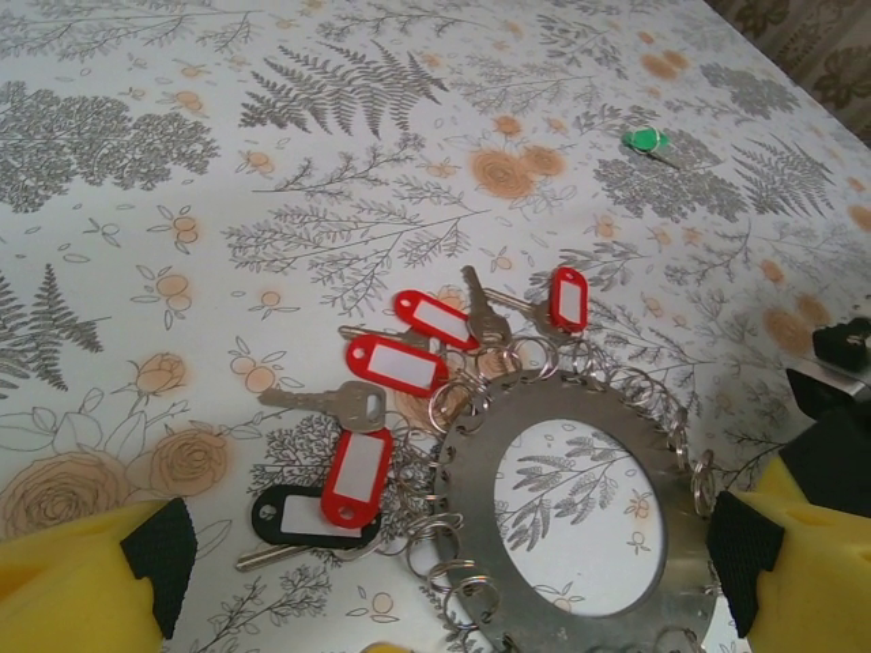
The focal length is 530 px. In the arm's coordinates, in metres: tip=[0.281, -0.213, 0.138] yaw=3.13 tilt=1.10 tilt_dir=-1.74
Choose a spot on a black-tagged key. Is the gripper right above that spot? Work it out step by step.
Black-tagged key: pixel (293, 514)
Spot straight below the gripper: (347, 616)
Gap right in the picture ≈ -0.024 m
Gap up in the picture ≈ 0.033 m
Picture right, in the arm's axes = (cos(yaw), sin(yaw)) = (cos(3.13), sin(3.13)) = (-1.000, 0.012)
Picture up, in the arm's axes = (-sin(yaw), cos(yaw)) = (-0.012, -1.000)
Move = gap right × picture right + gap up × picture up = -0.024 × (-1.000, 0.012) + 0.033 × (-0.012, -1.000) = (0.024, -0.033) m
New position = tip + move = (0.281, -0.213) + (0.024, -0.033) = (0.305, -0.246) m
Length of the move = √(0.024² + (-0.033)²) = 0.041 m
Lined up (within 0.02 m)? 0.041 ≥ 0.02, so no
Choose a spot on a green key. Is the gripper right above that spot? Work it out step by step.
Green key: pixel (643, 139)
Spot straight below the gripper: (347, 616)
Gap right in the picture ≈ 0.198 m
Gap up in the picture ≈ 0.339 m
Picture right, in the arm's axes = (cos(yaw), sin(yaw)) = (cos(3.13), sin(3.13)) = (-1.000, 0.012)
Picture up, in the arm's axes = (-sin(yaw), cos(yaw)) = (-0.012, -1.000)
Move = gap right × picture right + gap up × picture up = 0.198 × (-1.000, 0.012) + 0.339 × (-0.012, -1.000) = (-0.202, -0.337) m
New position = tip + move = (0.281, -0.213) + (-0.202, -0.337) = (0.079, -0.550) m
Length of the move = √((-0.202)² + (-0.337)²) = 0.393 m
Lined up (within 0.02 m)? 0.393 ≥ 0.02, so no
